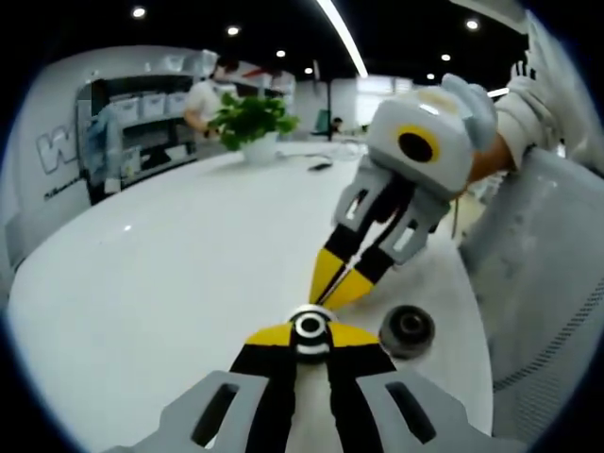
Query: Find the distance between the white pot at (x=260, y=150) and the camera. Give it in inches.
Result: 28.0
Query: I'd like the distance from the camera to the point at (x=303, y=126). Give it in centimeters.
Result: 469.1
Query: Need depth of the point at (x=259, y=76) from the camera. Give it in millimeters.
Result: 2672
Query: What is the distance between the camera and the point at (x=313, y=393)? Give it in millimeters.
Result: 95
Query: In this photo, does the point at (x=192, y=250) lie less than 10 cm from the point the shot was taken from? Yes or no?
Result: no
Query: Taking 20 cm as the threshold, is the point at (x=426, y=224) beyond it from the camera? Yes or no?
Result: no
